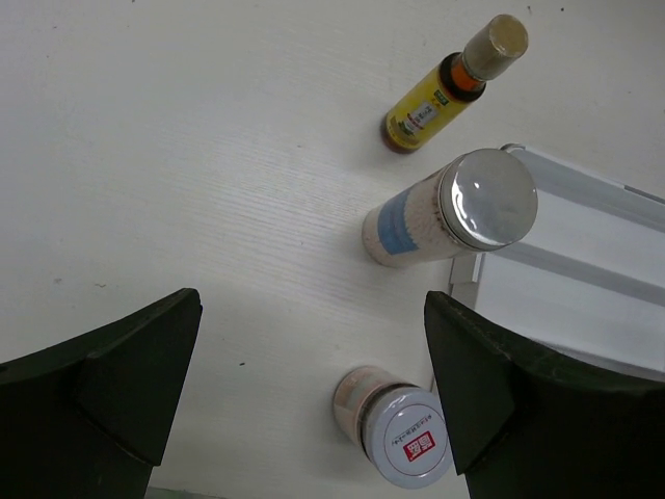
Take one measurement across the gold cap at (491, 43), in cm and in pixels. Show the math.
True span ≈ 2.7 cm
Opposite edges: (479, 31), (510, 64)
Span in pixels = √((510 - 479)² + (64 - 31)²) = 45 px
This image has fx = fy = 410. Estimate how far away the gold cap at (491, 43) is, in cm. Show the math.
Distance from the camera = focal length · true span / span in pixels = 410 · 2.7 / 45 = 24.6 cm
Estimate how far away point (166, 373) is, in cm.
12.2
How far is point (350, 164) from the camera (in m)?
0.369
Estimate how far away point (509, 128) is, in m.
0.415
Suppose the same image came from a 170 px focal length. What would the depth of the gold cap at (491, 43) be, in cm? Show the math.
Distance from the camera = focal length · true span / span in pixels = 170 · 2.7 / 45 = 10.2 cm
